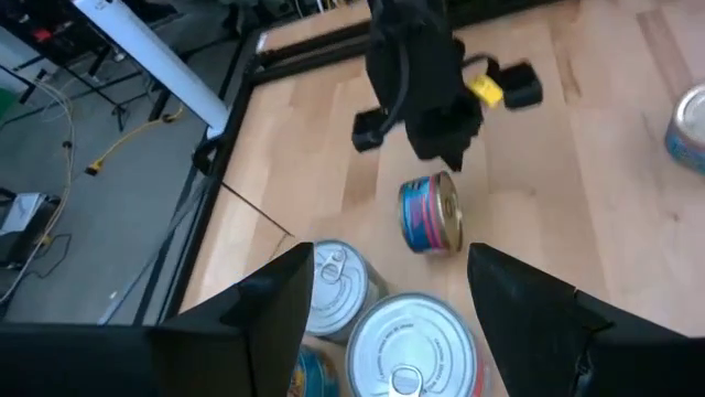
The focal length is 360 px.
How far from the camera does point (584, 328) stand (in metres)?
0.06

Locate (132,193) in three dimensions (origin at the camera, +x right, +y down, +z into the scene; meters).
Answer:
(-1.577, -0.065, 2.497)

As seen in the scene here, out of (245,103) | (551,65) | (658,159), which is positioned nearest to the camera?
(658,159)

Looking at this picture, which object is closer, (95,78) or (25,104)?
(95,78)

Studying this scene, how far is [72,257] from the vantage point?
240.8cm

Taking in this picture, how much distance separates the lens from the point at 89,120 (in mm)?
3395

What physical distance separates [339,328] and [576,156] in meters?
0.31

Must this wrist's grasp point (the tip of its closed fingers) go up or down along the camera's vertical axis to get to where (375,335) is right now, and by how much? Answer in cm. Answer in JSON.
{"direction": "down", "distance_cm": 7.1}

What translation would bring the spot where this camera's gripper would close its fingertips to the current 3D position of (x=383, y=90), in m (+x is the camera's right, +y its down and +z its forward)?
(0.009, -0.097, 0.138)

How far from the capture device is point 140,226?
89.18 inches

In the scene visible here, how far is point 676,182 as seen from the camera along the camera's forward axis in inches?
13.20

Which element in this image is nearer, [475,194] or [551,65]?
[475,194]

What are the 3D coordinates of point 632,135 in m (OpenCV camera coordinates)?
(0.294, -0.072, 0.374)

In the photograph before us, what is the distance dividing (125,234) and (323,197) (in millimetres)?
2318

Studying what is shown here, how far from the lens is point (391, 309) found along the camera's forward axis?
0.25 m

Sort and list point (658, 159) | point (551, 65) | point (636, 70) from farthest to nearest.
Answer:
point (551, 65), point (636, 70), point (658, 159)

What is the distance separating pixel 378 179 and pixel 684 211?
12.46 inches

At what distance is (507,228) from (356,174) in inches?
8.37

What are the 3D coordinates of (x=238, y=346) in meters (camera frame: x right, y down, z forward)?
(-0.019, 0.023, 0.056)

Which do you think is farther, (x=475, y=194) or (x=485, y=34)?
(x=485, y=34)

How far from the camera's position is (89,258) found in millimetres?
2318

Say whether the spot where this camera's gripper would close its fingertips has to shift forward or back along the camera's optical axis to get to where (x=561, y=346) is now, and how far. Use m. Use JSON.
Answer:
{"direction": "back", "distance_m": 0.046}

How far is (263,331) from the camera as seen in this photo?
0.07 metres

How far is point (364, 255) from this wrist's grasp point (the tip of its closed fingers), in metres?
0.33

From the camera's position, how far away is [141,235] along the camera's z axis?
2214 mm

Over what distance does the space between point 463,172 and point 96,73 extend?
15.429 ft

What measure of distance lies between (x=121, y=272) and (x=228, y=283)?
6.718 ft
